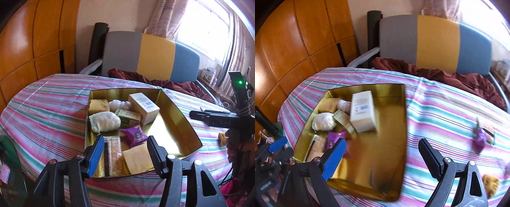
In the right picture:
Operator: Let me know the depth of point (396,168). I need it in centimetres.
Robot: about 17.6cm
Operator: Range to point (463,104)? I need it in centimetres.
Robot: about 25.5cm
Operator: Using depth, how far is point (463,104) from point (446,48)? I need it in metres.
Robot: about 0.620m
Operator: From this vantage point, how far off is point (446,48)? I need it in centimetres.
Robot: about 55.0cm
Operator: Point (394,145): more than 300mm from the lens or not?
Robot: no
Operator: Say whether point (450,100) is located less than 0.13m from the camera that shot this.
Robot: no
